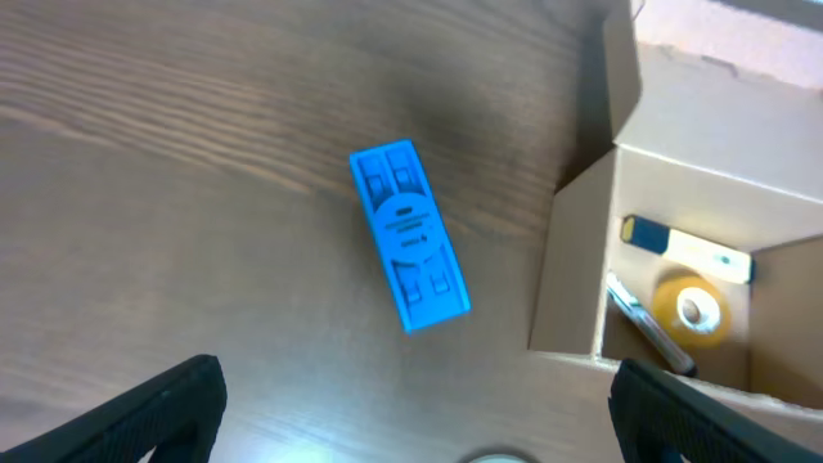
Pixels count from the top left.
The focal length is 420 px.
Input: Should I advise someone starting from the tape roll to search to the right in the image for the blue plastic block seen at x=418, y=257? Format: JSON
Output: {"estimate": "no"}
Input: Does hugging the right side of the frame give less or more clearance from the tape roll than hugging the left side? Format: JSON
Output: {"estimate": "less"}
